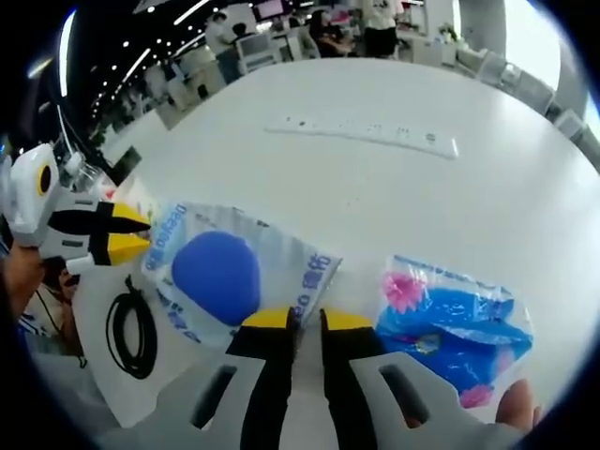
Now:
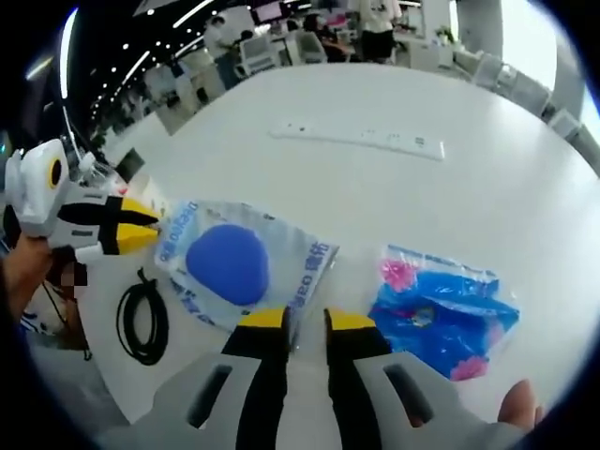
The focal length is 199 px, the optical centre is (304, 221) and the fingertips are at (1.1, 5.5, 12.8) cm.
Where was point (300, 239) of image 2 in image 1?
[297, 250]
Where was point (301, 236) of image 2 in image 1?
[299, 247]
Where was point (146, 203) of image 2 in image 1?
[133, 206]
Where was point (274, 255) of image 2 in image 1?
[267, 267]
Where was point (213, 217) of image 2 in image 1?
[202, 222]
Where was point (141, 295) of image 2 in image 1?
[128, 307]
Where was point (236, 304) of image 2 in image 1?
[224, 321]
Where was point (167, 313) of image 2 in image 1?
[155, 326]
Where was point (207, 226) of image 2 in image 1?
[195, 232]
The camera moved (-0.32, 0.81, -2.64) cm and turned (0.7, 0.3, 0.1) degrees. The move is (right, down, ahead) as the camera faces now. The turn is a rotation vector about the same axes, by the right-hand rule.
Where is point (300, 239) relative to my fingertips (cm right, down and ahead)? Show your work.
Same point in image 1: (297, 250)
Lens distortion: small
With the camera's turn undone = (297, 250) rotated by (-0.7, -0.3, -0.1) degrees = (296, 253)
Parallax in y = 253 - 239 = 14 px
Pixels from centre = 253 - 221 = 32 px
Depth = (focal length * move down - pixels from centre * move ahead) / parallax = (199 * 0.81 - 32 * (-2.64)) / 14 = (161.19 - (-84.48)) / 14 = 245.67 / 14 = 17.5 cm
Right of the camera = (x - centre x) * depth / focal length = (300 - 304) * 17.5 / 199 = -0.4 cm
Down from the camera = (y - centre y) * depth / focal length = (239 - 221) * 17.5 / 199 = 1.6 cm
Offset = (right, down, depth) - fingertips = (-0.4, 1.6, 17.5) - (1.1, 5.5, 12.8) = (-1.5, -3.9, 4.7) cm
Between the fingers? no
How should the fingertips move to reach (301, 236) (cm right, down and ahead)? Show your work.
Same point in image 1: (299, 247)
Lens distortion: small
With the camera's turn undone = (299, 247) rotated by (-0.7, -0.3, -0.1) degrees = (298, 249)
Parallax in y = 249 - 236 = 13 px
Pixels from centre = 249 - 221 = 28 px
Depth = (focal length * move down - pixels from centre * move ahead) / parallax = (199 * 0.81 - 28 * (-2.64)) / 13 = (161.19 - (-73.92)) / 13 = 235.11 / 13 = 18.1 cm
Right of the camera = (x - centre x) * depth / focal length = (301 - 304) * 18.1 / 199 = -0.3 cm
Down from the camera = (y - centre y) * depth / focal length = (236 - 221) * 18.1 / 199 = 1.4 cm
Offset = (right, down, depth) - fingertips = (-0.3, 1.4, 18.1) - (1.1, 5.5, 12.8) = (-1.4, -4.1, 5.3) cm
Between the fingers? no
